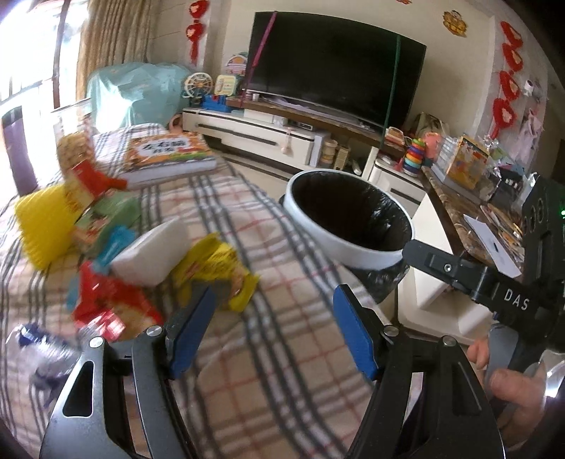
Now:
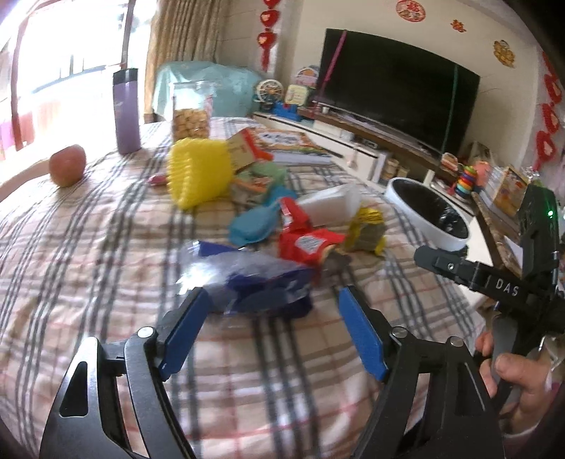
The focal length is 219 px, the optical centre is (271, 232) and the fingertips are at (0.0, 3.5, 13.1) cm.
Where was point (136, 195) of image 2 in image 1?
[14, 255]
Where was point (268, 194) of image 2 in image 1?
[104, 241]
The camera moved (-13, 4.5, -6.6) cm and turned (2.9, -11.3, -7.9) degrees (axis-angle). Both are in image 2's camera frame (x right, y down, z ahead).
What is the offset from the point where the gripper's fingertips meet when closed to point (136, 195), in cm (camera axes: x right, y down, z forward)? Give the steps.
In image 1: (14, 255)
Lens distortion: too large to triangulate
Depth ≈ 26.0 cm
Right of the camera ≈ -19.0 cm
Down from the camera ≈ -5.2 cm
From the fingertips = (right, down, depth) - fingertips = (-19.0, -5.2, 26.0) - (0.0, 3.5, 13.1) = (-19.0, -8.7, 12.9) cm
Between the fingers? no
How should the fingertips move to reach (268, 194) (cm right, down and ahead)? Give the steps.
In image 1: (104, 241)
Lens distortion: too large to triangulate
Depth ≈ 27.0 cm
Right of the camera = (x - centre x) * depth / focal length = (268 - 271) * 27.0 / 219 = -0.4 cm
Down from the camera = (y - centre y) * depth / focal length = (194 - 232) * 27.0 / 219 = -4.7 cm
From the fingertips = (right, down, depth) - fingertips = (-0.4, -4.7, 27.0) - (0.0, 3.5, 13.1) = (-0.4, -8.2, 13.9) cm
Between the fingers? no
